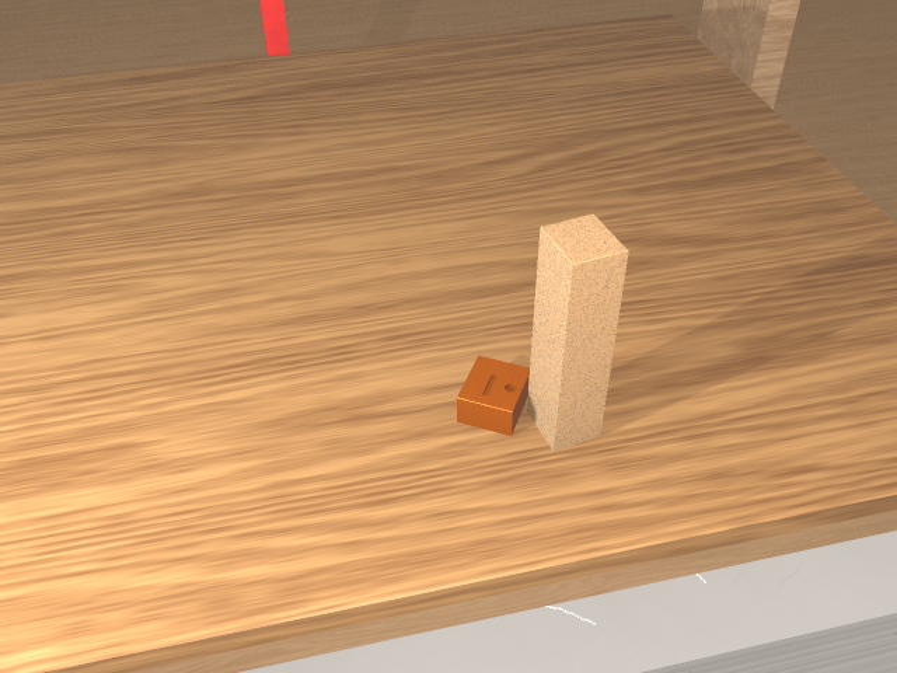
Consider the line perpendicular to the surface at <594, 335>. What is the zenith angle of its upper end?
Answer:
approx. 90 deg
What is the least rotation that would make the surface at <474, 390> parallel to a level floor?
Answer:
approx. 0 deg
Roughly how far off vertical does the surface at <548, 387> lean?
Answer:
approx. 0 deg
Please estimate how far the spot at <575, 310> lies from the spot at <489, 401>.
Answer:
approx. 0.160m
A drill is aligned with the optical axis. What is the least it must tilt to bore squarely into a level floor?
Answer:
approx. 49 deg
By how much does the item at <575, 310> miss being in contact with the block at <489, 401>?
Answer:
approx. 0.005m
